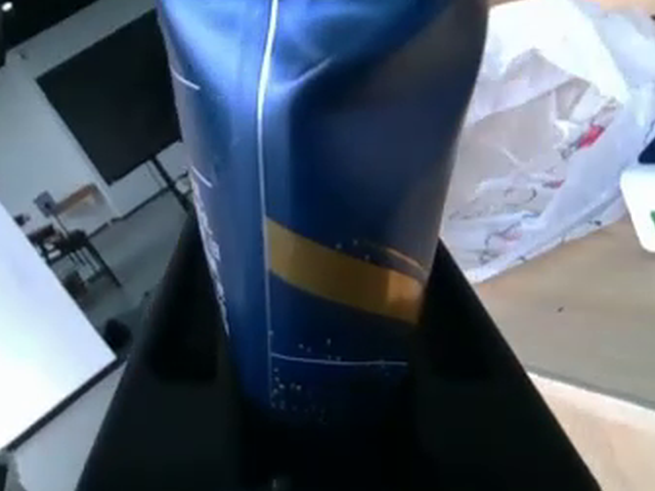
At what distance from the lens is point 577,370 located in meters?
0.386

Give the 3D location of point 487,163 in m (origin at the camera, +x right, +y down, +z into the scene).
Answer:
(0.165, -0.086, 0.698)

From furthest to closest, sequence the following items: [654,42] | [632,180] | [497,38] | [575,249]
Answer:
[497,38] > [654,42] > [575,249] > [632,180]

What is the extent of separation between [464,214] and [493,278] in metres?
0.139

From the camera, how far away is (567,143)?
0.643 metres

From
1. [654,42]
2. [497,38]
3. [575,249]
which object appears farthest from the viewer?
[497,38]

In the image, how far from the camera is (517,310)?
1.520ft

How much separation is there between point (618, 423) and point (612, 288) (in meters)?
0.098

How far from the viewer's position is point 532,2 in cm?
61.2

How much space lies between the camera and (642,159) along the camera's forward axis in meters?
0.411

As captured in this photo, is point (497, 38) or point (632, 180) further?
point (497, 38)

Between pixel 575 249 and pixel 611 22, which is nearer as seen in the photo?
pixel 575 249

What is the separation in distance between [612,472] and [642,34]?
1.161ft

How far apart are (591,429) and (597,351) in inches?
1.69

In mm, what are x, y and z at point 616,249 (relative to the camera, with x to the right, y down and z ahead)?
(188, 2, 453)

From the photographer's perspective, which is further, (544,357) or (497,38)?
(497,38)

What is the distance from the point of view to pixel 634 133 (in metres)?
0.505

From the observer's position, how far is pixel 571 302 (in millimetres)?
435

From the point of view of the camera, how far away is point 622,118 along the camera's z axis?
20.17 inches

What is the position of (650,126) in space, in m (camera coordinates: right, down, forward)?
(0.235, -0.089, 0.503)

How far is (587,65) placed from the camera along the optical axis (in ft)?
2.020

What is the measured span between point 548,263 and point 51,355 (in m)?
3.505

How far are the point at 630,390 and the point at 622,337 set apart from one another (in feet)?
0.132
